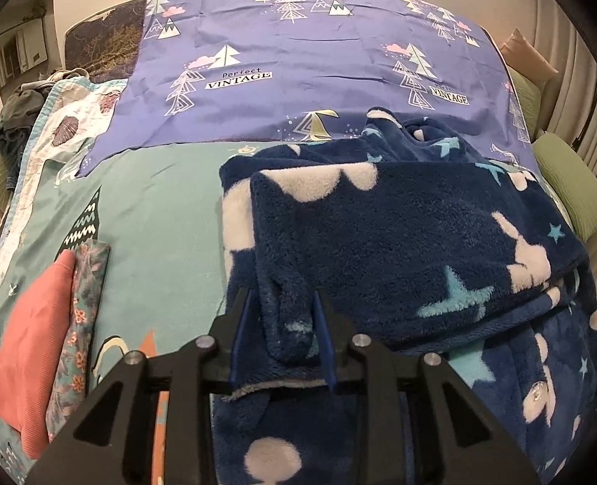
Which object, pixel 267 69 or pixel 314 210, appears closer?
pixel 314 210

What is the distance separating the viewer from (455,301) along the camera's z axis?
0.10 metres

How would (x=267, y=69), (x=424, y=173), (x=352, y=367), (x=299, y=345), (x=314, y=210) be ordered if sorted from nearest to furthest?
1. (x=352, y=367)
2. (x=299, y=345)
3. (x=314, y=210)
4. (x=424, y=173)
5. (x=267, y=69)

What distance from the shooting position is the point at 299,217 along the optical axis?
12.9cm

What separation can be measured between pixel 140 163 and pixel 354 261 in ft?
1.07

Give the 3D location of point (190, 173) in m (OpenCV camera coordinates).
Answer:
(-0.121, -0.077, 0.244)

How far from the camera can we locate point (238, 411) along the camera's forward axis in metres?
0.09

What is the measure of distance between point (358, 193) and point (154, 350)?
0.573ft

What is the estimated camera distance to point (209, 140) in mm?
369

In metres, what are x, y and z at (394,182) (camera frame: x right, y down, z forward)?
(0.066, -0.040, 0.152)

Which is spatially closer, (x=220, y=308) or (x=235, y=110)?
(x=220, y=308)

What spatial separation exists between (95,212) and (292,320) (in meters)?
0.33

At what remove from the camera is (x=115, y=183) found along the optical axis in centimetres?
27.0

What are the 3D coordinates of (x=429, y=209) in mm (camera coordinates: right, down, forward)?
(85, -21, 140)

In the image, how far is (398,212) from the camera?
0.457 ft

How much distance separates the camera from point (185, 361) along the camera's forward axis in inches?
2.52

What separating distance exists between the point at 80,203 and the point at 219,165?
0.28 meters

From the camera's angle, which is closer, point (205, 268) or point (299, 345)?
point (299, 345)

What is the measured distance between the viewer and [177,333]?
0.462 feet

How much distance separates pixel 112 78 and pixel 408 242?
959 mm

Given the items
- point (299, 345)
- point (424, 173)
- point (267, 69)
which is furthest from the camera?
point (267, 69)

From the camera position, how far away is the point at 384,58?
1.608 ft

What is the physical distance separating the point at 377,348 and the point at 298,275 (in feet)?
0.17
